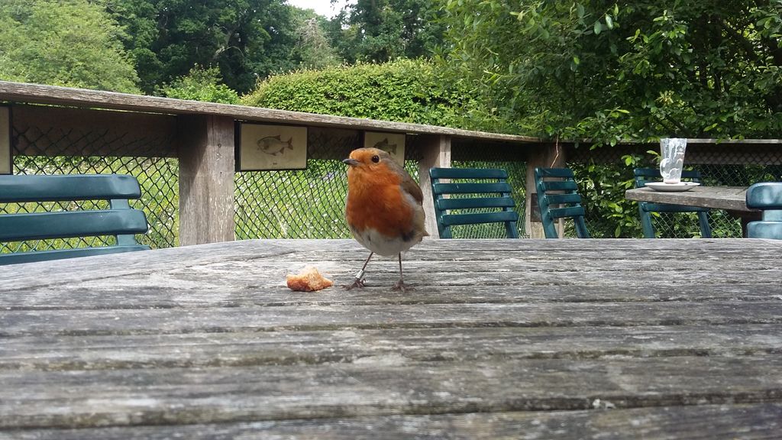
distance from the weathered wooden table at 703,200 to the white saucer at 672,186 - 0.3 metres
